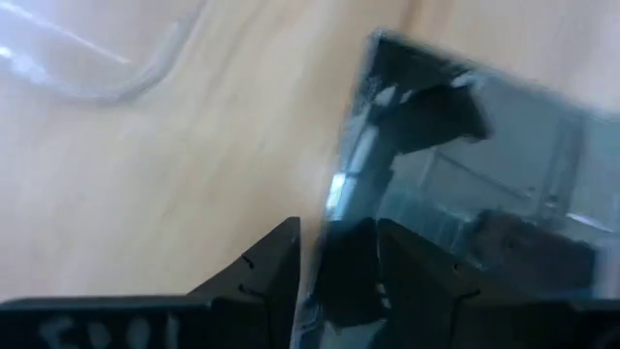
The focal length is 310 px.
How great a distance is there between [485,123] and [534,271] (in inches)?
2.44

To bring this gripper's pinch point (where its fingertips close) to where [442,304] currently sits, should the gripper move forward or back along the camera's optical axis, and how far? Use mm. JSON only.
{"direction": "back", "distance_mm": 45}

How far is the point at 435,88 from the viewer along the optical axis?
125 millimetres

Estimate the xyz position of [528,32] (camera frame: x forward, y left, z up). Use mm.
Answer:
(138, -96, 64)

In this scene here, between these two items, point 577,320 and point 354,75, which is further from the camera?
point 354,75

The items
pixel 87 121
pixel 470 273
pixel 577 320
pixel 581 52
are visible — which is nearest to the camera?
pixel 577 320

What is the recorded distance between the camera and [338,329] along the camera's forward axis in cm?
11.0

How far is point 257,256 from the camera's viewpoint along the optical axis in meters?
0.07

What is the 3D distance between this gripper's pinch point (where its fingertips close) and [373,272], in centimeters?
2.0

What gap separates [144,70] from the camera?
0.366 feet

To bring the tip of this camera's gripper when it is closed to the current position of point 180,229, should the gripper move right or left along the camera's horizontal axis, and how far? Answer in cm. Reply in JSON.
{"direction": "left", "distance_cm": 5.6}

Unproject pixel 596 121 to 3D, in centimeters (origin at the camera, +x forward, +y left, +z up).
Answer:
(13.6, -12.4, 2.4)

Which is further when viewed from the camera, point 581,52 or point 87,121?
point 581,52

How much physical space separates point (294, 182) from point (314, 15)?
6.7 cm

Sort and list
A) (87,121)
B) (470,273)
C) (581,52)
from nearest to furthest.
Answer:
(470,273) < (87,121) < (581,52)

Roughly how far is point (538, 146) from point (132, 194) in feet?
0.52

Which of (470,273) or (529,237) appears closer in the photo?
(470,273)

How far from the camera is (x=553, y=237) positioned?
0.414ft

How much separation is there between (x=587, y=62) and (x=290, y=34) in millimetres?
135

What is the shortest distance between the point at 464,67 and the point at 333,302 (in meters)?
0.11

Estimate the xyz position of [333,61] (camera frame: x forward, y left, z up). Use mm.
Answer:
(122, -8, 45)

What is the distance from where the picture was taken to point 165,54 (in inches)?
4.45

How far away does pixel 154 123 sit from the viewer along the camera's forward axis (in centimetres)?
11.1

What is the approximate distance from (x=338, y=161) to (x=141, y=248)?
75 mm

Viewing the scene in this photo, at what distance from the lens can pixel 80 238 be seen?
4.11 inches

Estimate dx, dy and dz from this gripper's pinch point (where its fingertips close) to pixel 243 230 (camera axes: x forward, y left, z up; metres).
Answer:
(0.003, 0.035, 0.000)

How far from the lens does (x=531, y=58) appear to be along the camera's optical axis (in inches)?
5.37
